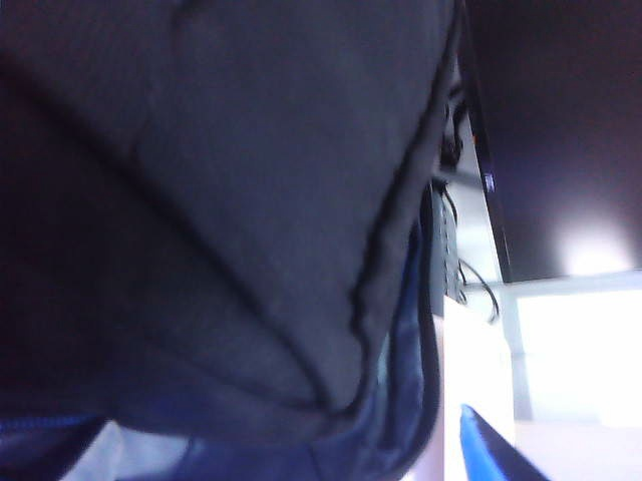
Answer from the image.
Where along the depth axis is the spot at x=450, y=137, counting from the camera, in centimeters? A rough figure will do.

The spot at x=450, y=137 sits 61 centimeters from the camera.

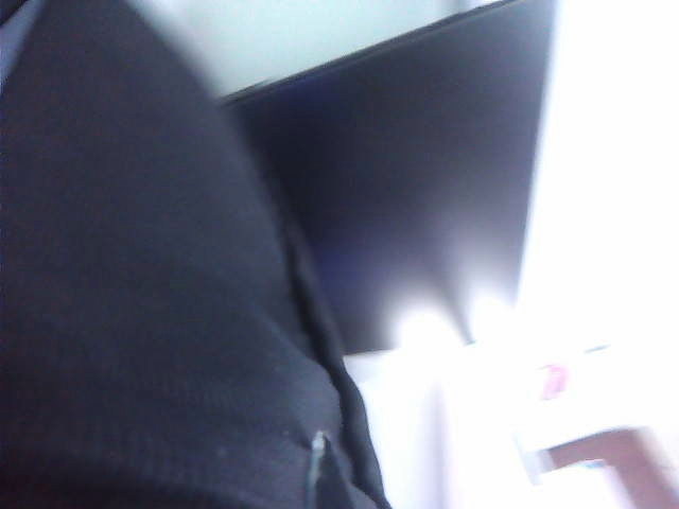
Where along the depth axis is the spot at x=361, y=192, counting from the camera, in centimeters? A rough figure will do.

The spot at x=361, y=192 sits 49 centimeters from the camera.

